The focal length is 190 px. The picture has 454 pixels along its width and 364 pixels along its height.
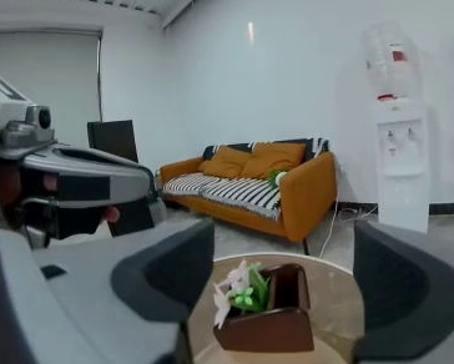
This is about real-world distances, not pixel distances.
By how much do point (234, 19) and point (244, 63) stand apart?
589 millimetres

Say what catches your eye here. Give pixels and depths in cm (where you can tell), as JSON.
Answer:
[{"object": "box", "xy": [266, 315]}, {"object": "water dispenser", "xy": [399, 137]}, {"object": "orange sofa", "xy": [249, 179], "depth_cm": 164.2}]

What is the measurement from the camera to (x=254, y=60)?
163.8 centimetres

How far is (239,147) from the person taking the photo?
2057mm

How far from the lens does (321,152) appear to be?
1.372 meters

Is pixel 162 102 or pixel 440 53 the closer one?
pixel 440 53

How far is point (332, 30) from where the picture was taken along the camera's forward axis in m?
0.990

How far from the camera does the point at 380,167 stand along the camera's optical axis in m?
0.867

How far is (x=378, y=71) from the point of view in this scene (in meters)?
0.719

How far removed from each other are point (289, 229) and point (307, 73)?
124.1 centimetres

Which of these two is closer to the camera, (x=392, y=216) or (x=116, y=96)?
(x=392, y=216)

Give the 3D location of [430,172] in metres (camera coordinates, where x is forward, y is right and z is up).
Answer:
(0.841, 1.371, -0.035)

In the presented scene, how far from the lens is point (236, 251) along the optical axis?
1.388 m

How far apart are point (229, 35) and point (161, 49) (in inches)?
63.47

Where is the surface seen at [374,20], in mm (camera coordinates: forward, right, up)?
(729, 1002, 1110)

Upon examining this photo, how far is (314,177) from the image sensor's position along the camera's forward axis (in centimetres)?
114.8

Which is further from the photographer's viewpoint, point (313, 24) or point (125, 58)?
point (125, 58)

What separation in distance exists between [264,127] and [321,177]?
2.784 feet
